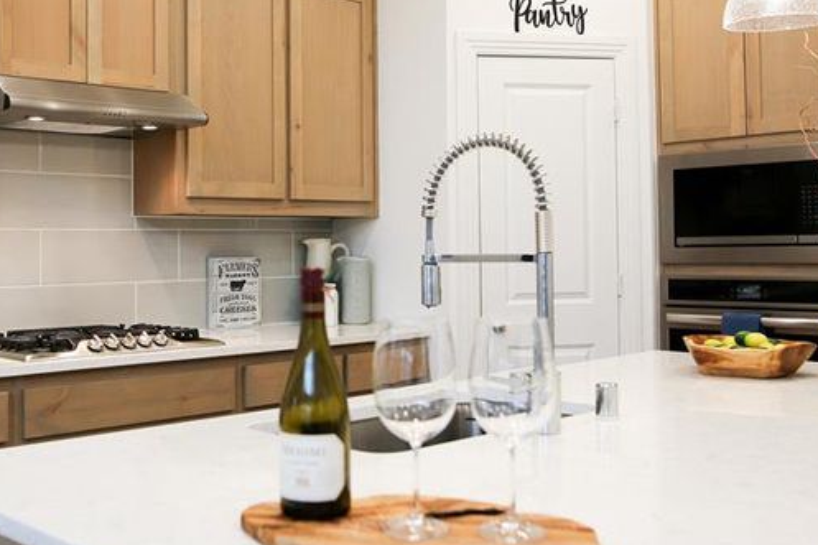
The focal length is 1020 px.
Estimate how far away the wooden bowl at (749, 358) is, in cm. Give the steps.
Edges: (685, 343), (814, 351)
Physical size ≈ 31.3 cm
Size in the image = √((814 − 685)² + (351 − 343)²) = 129 px
Distance = focal length × physical size / size in the image = 1020 × 31.3 / 129 = 247.5 cm
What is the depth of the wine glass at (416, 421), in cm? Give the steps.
Edges: (410, 319), (427, 540)
Physical size ≈ 25.1 cm
Size in the image = √((427 − 410)² + (540 − 319)²) = 222 px
Distance = focal length × physical size / size in the image = 1020 × 25.1 / 222 = 115.3 cm
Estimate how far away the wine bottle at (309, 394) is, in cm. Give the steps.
Edges: (314, 266), (314, 521)
Physical size ≈ 28.6 cm
Size in the image = 521 − 266 = 255 px
Distance = focal length × physical size / size in the image = 1020 × 28.6 / 255 = 114.4 cm
